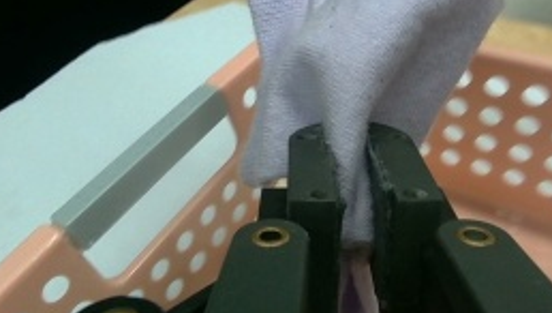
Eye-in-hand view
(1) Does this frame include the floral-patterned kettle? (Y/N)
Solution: N
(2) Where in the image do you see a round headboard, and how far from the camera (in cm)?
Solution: no round headboard visible
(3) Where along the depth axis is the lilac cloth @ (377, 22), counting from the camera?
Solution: approximately 8.8 cm
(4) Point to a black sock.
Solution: not visible
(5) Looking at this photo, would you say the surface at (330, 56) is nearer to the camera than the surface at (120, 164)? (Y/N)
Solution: Y
